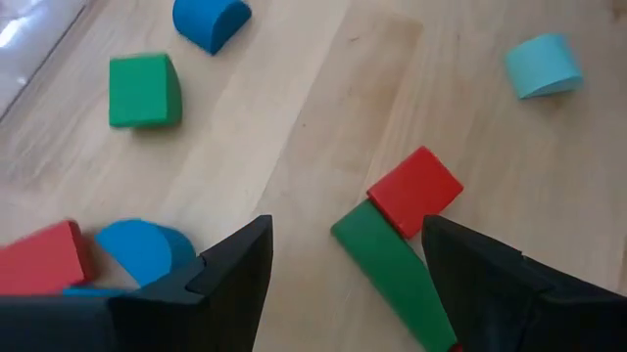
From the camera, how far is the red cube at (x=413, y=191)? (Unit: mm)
152
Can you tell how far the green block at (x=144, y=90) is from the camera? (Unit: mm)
160
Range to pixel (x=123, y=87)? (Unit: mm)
159
